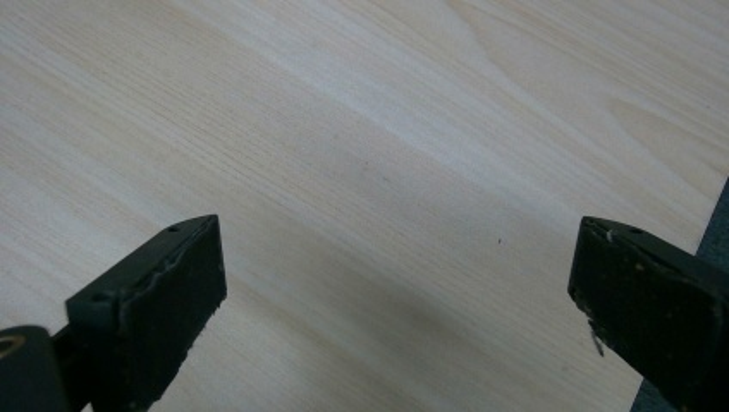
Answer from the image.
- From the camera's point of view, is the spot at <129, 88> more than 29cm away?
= no
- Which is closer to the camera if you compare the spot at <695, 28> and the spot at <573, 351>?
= spot at <573, 351>
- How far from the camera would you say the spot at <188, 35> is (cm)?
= 16.0
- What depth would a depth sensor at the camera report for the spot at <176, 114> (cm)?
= 15.2
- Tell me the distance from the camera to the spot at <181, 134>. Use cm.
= 15.1
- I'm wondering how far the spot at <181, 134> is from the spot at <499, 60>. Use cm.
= 13.9
